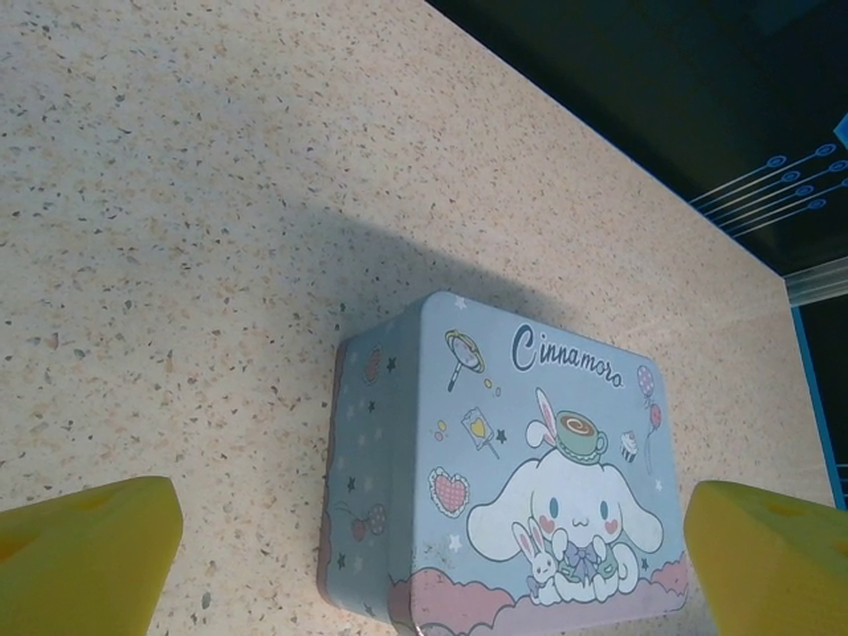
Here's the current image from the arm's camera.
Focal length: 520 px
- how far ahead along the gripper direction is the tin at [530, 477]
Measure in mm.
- 92 millimeters
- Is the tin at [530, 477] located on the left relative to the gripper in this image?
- No
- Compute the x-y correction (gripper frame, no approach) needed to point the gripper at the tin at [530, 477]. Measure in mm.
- Right by 41 millimeters; down by 82 millimeters
